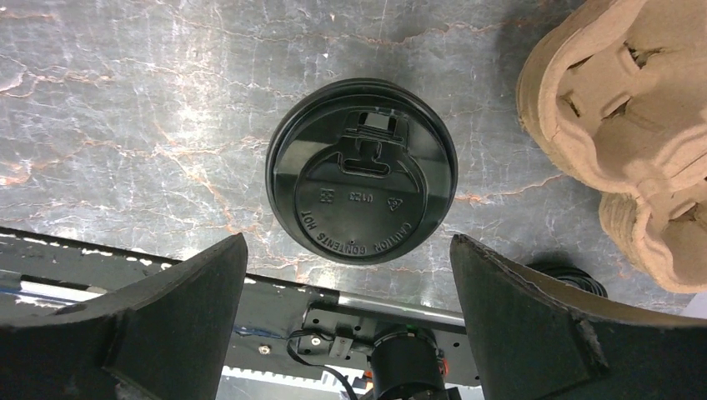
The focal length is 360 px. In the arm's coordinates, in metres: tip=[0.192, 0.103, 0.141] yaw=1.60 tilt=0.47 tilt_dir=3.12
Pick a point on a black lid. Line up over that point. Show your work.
Black lid: at (362, 172)
Where the gripper would land: (347, 220)
Error right in the picture ≈ 0.007 m
Error up in the picture ≈ 0.024 m
Picture right, in the arm's axes = (cos(yaw), sin(yaw)) = (cos(1.60), sin(1.60)) = (-0.029, 1.000)
Picture up, in the arm's axes = (-sin(yaw), cos(yaw)) = (-1.000, -0.029)
Move = error right · picture right + error up · picture up = 0.007 · (-0.029, 1.000) + 0.024 · (-1.000, -0.029) = (-0.024, 0.006) m
Goal = tip + move = (0.192, 0.103) + (-0.024, 0.006) = (0.168, 0.109) m
Length of the move = √((-0.024)² + 0.006²) = 0.025 m
Lined up already (within 0.02 m)? 0.025 ≥ 0.02, so no
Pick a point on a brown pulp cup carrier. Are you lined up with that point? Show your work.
Brown pulp cup carrier: at (612, 83)
Where the gripper would land: (347, 220)
Error right in the picture ≈ 0.172 m
Error up in the picture ≈ 0.052 m
Picture right, in the arm's axes = (cos(yaw), sin(yaw)) = (cos(1.60), sin(1.60)) = (-0.029, 1.000)
Picture up, in the arm's axes = (-sin(yaw), cos(yaw)) = (-1.000, -0.029)
Move = error right · picture right + error up · picture up = 0.172 · (-0.029, 1.000) + 0.052 · (-1.000, -0.029) = (-0.057, 0.170) m
Goal = tip + move = (0.192, 0.103) + (-0.057, 0.170) = (0.135, 0.273) m
Length of the move = √((-0.057)² + 0.170²) = 0.179 m
Lined up (within 0.02 m)? 0.179 ≥ 0.02, so no
